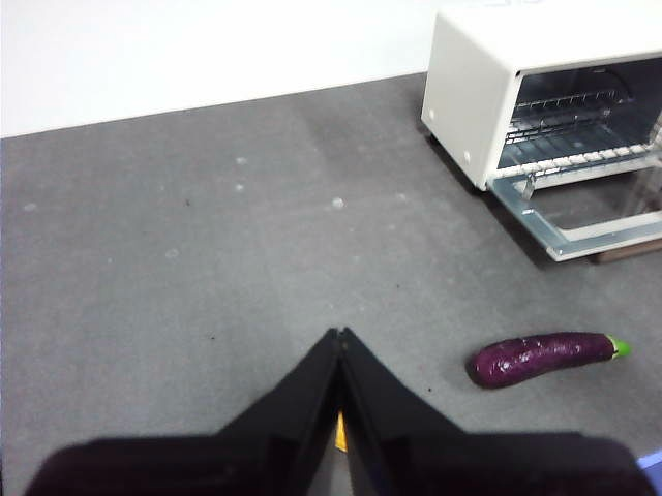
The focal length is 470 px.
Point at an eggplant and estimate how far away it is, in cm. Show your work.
Position in the image: (509, 362)
Opposite edges: (542, 335), (551, 370)
Span in pixels = √((551 - 542)² + (370 - 335)²) = 36 px
Real span ≈ 3.4 cm
Distance = focal length × real span / span in pixels = 470 × 3.4 / 36 = 44.4 cm
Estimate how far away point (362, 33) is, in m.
0.875
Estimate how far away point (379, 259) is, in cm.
58.6
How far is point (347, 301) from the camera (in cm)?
54.0
